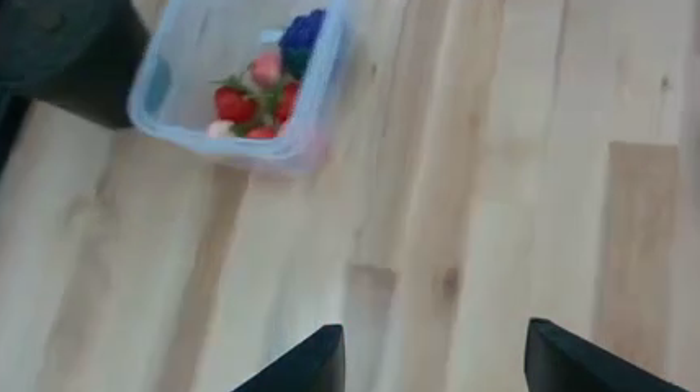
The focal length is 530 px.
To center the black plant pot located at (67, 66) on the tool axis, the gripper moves 22.0 cm left and 5.3 cm up.
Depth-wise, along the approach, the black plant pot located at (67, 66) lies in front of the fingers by 27.1 cm.
